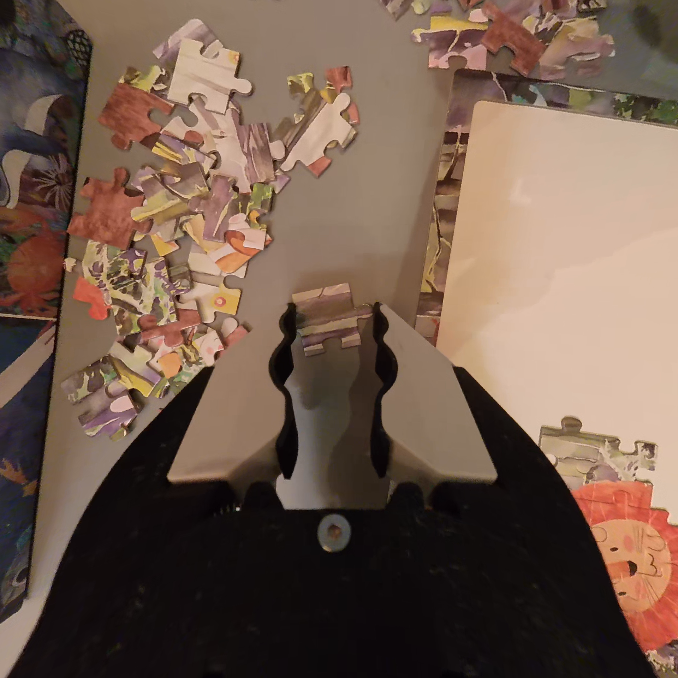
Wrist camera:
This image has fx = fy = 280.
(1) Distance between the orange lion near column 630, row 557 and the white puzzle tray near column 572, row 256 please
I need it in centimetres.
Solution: 16.3 centimetres
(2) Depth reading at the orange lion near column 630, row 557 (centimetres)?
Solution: 15.1 centimetres
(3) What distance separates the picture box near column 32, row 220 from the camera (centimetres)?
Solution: 13.5 centimetres
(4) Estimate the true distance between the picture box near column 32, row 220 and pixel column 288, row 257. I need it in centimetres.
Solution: 12.0 centimetres
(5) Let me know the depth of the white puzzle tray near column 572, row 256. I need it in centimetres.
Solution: 15.3 centimetres
